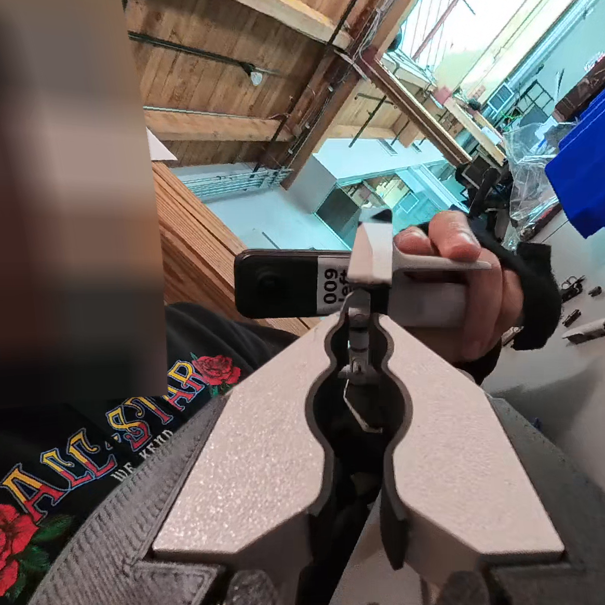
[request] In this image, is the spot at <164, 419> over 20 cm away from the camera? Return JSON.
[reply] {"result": true}
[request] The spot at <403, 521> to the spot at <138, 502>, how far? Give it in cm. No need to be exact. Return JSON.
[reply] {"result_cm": 4}
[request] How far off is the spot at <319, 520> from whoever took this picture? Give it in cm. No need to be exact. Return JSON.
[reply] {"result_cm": 7}
